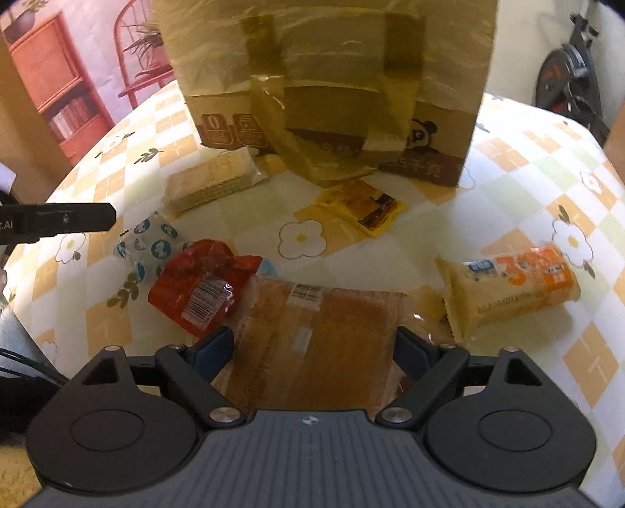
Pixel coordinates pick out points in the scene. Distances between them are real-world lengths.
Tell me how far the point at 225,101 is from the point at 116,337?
239 mm

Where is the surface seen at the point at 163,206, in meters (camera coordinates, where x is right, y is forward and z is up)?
(-0.139, 0.250, 0.050)

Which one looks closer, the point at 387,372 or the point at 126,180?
the point at 387,372

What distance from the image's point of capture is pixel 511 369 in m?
0.068

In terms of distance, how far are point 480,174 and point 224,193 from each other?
0.255 metres

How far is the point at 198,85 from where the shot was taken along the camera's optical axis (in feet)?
0.780

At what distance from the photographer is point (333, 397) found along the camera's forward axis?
104 millimetres

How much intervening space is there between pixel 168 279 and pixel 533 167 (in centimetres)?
38.2

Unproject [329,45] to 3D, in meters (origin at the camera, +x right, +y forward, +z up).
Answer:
(0.015, 0.170, 0.154)

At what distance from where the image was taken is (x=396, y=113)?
0.179m

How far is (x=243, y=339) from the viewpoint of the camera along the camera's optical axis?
0.120 m

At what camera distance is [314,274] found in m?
0.211

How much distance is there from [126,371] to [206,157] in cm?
30.1

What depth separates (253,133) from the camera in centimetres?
27.6

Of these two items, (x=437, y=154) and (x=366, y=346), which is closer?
(x=366, y=346)

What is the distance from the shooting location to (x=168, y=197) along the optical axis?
25.3cm

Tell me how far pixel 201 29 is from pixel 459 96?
8.57 inches

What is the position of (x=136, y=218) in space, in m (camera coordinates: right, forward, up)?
(-0.186, 0.272, 0.043)

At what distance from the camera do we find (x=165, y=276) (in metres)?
0.192

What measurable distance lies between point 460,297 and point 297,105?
197 millimetres

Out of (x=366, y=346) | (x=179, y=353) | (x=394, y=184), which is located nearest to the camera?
(x=179, y=353)

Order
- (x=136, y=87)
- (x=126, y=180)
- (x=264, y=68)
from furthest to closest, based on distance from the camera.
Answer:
1. (x=136, y=87)
2. (x=126, y=180)
3. (x=264, y=68)
